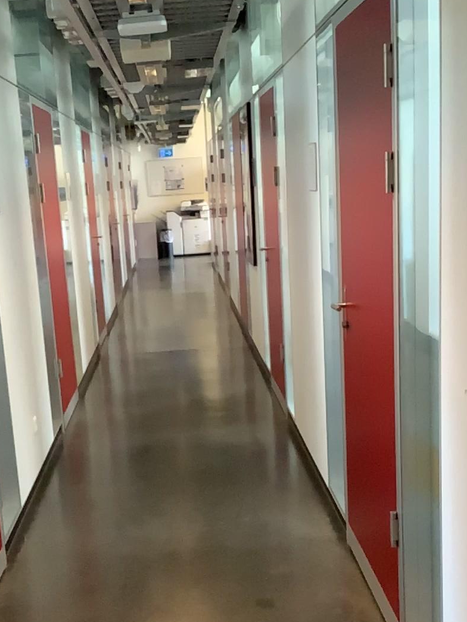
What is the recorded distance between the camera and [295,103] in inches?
182

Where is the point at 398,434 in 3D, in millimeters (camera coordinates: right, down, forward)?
(529, 395, 3061)

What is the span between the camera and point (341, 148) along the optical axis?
370 centimetres

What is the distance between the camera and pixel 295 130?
467 cm

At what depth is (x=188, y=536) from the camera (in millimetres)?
4267

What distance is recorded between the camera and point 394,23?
2837 millimetres

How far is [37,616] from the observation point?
136 inches

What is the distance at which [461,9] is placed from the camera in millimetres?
2105

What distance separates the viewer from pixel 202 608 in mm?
3505

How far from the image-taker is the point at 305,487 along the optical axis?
486 centimetres

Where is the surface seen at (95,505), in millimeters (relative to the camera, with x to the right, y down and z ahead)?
(-706, 991, 4761)

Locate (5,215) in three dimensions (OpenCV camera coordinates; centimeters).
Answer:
(-109, -46, 456)
